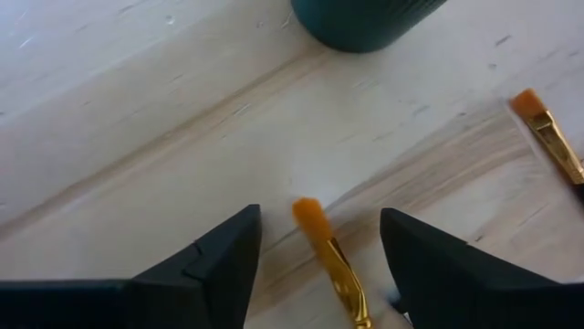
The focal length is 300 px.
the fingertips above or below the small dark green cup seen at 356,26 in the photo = below
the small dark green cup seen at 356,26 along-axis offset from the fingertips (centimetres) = 0.8
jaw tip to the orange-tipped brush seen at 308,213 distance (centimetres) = 1.0
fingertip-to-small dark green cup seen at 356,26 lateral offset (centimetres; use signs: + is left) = -1.0
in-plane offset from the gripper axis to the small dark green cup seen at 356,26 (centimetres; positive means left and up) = (-1.0, 6.5)
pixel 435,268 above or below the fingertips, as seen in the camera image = below
